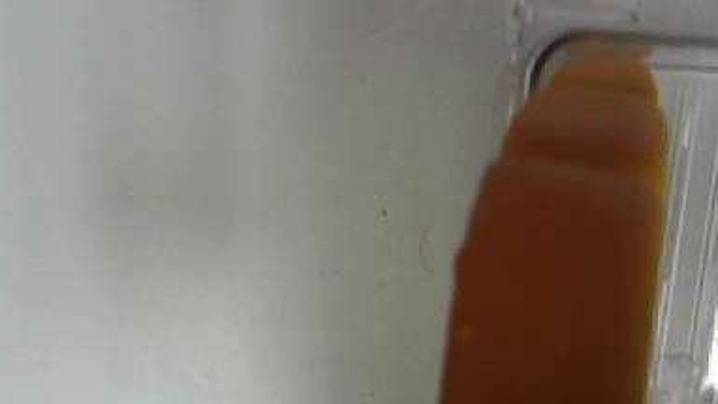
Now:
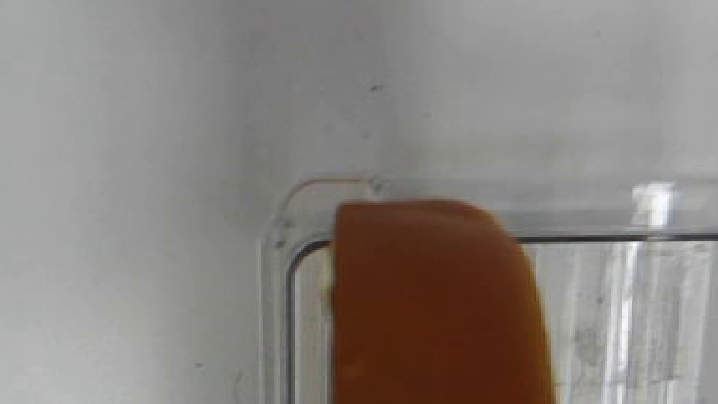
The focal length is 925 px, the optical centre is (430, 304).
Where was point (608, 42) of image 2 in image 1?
out of view
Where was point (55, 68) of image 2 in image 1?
out of view
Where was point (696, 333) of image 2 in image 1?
out of view
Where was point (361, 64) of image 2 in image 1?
out of view
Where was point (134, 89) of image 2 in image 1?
out of view
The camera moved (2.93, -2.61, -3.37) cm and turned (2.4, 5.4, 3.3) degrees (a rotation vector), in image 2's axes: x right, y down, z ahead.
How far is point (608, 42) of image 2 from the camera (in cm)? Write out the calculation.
Same point in image 1: out of view, so can't triangulate
Depth by eye ≈ 24.9 cm
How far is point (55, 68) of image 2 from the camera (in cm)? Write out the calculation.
Same point in image 1: out of view, so can't triangulate
Depth by eye ≈ 21.7 cm
